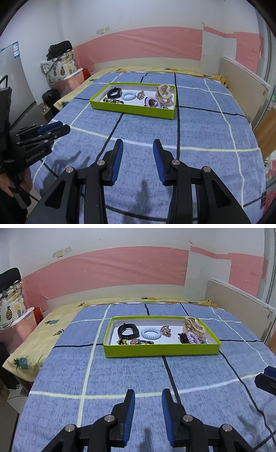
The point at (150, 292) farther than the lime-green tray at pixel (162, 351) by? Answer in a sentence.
The point at (150, 292) is farther by 1.183 m.

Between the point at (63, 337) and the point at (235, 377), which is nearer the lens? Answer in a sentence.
The point at (235, 377) is nearer.

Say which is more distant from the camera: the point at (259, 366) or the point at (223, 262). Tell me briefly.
The point at (223, 262), by depth.

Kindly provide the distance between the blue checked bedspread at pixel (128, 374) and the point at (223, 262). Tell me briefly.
1.537 m or so.

